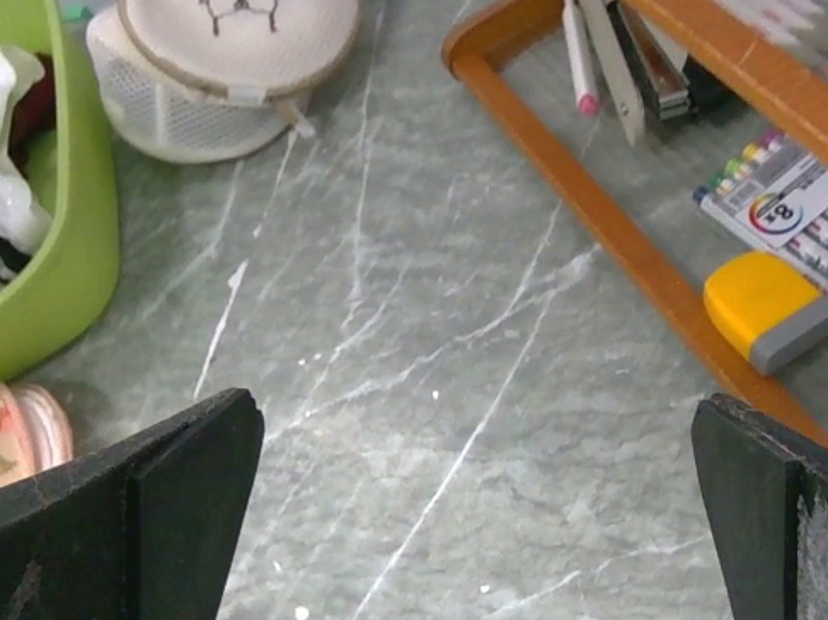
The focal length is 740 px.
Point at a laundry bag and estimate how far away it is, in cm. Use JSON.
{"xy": [222, 38], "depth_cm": 50.0}
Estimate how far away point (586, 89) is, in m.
0.447
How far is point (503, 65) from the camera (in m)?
0.514
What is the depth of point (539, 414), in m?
0.389
